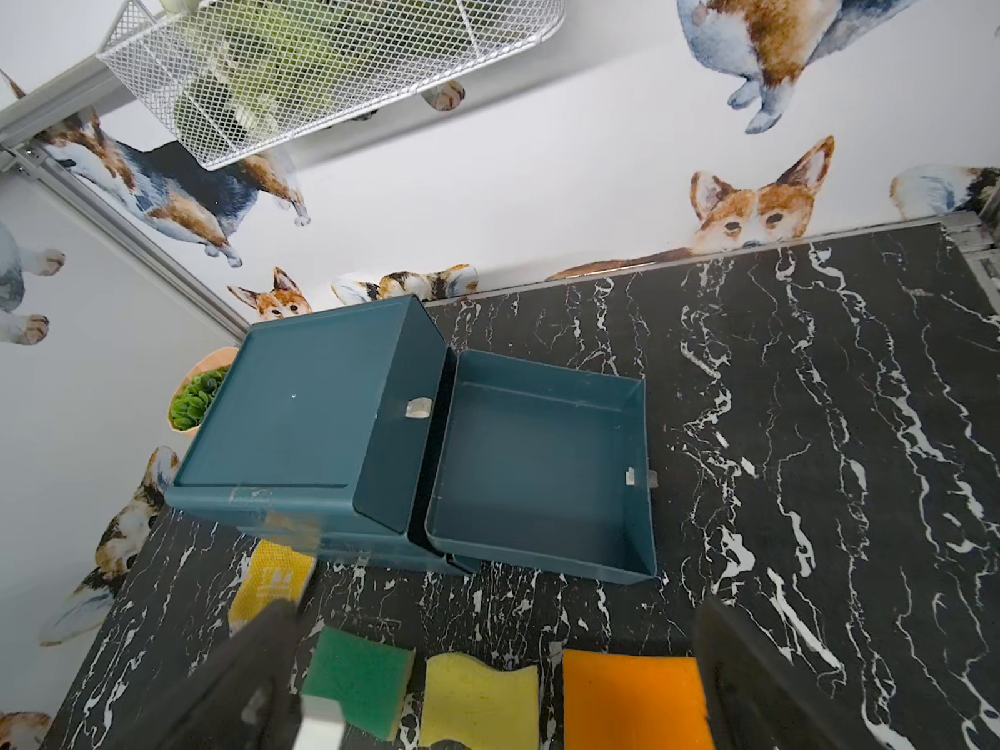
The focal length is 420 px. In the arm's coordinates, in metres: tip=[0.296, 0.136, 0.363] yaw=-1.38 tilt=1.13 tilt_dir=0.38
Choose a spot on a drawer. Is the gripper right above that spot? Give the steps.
Drawer: pixel (540, 469)
Going straight down, the gripper lands at: (645, 685)
Offset right in the image ~ -0.072 m
Offset up in the image ~ 0.179 m
Image right, in the arm's axes = (cos(yaw), sin(yaw)) = (cos(-1.38), sin(-1.38)) = (0.190, -0.982)
Image up, in the arm's axes = (-sin(yaw), cos(yaw)) = (0.982, 0.190)
Move = offset right * image right + offset up * image up = -0.072 * (0.190, -0.982) + 0.179 * (0.982, 0.190) = (0.162, 0.105) m
Goal = tip + move = (0.296, 0.136) + (0.162, 0.105) = (0.458, 0.241) m
Distance to move = sqrt(0.162**2 + 0.105**2) = 0.193 m
Lined up (within 0.02 m)? 0.193 >= 0.02, so no
